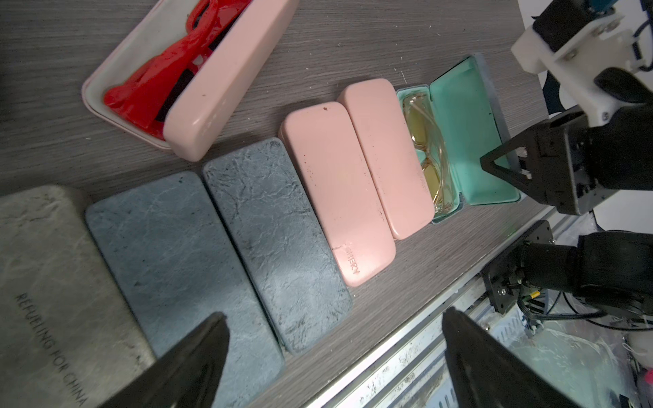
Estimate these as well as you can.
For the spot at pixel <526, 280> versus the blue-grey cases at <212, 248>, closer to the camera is the blue-grey cases at <212, 248>.
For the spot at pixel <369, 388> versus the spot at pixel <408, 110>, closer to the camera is the spot at pixel <369, 388>.
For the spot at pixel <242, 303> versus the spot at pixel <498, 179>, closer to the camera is the spot at pixel <242, 303>.
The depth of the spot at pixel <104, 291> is 13.4 cm.
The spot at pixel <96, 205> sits 13.8 cm from the camera.
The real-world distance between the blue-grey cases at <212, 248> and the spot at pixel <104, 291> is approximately 6.0 cm.
